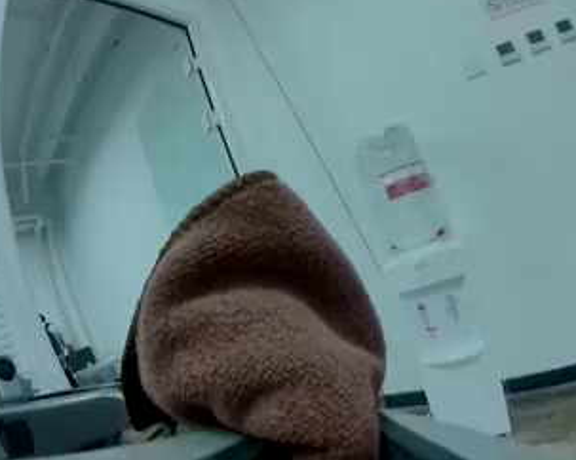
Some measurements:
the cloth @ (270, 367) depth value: 7.7 centimeters
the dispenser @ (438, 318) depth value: 88.9 centimeters
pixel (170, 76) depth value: 161.5 centimeters
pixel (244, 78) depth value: 151.3 centimeters
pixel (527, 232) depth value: 87.7 centimeters
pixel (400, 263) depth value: 91.8 centimeters
